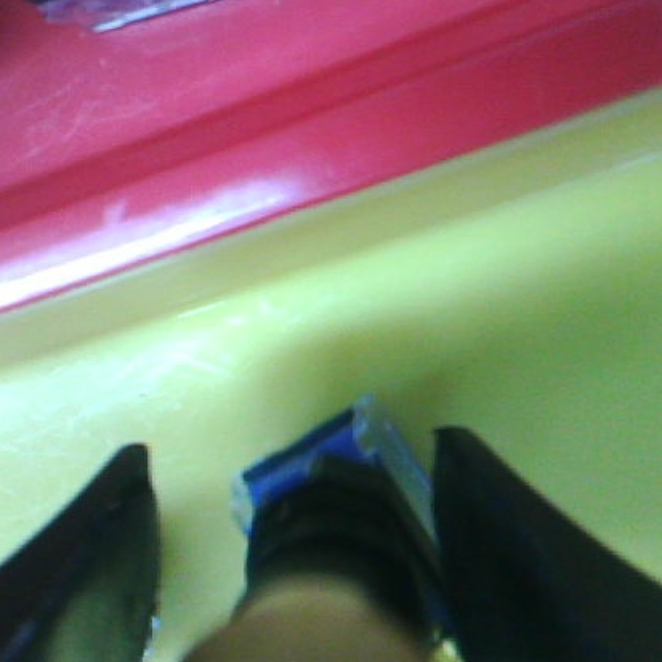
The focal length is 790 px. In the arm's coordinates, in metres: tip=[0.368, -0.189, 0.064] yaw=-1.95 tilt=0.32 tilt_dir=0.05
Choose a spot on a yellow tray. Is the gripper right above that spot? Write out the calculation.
Yellow tray: pixel (577, 292)
Spot straight below the gripper: (306, 499)
Error right in the image ≈ 0.047 m
Error up in the image ≈ 0.026 m
Image right, in the arm's axes = (cos(yaw), sin(yaw)) = (cos(-1.95), sin(-1.95)) = (-0.370, -0.929)
Image up, in the arm's axes = (-sin(yaw), cos(yaw)) = (0.929, -0.370)
Move = error right * image right + error up * image up = 0.047 * (-0.370, -0.929) + 0.026 * (0.929, -0.370) = (0.007, -0.053) m
Goal = tip + move = (0.368, -0.189) + (0.007, -0.053) = (0.375, -0.242) m
Length of the move = sqrt(0.007^2 + (-0.053)^2) = 0.053 m
Lined up (within 0.02 m)? 0.053 >= 0.02, so no
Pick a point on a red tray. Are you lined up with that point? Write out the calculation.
Red tray: pixel (69, 156)
Spot straight below the gripper: (306, 499)
Error right in the image ≈ -0.053 m
Error up in the image ≈ 0.055 m
Image right, in the arm's axes = (cos(yaw), sin(yaw)) = (cos(-1.95), sin(-1.95)) = (-0.370, -0.929)
Image up, in the arm's axes = (-sin(yaw), cos(yaw)) = (0.929, -0.370)
Move = error right * image right + error up * image up = -0.053 * (-0.370, -0.929) + 0.055 * (0.929, -0.370) = (0.071, 0.029) m
Goal = tip + move = (0.368, -0.189) + (0.071, 0.029) = (0.439, -0.160) m
Length of the move = sqrt(0.071^2 + 0.029^2) = 0.077 m
Lined up (within 0.02 m)? 0.077 >= 0.02, so no
